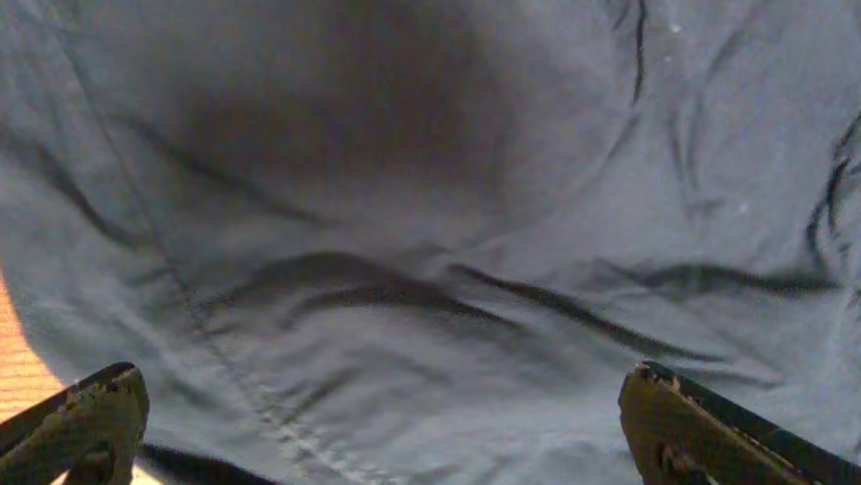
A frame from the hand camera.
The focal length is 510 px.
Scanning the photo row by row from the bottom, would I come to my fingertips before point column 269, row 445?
no
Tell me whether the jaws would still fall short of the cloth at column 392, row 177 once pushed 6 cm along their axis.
yes
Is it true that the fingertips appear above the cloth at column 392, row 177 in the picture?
no
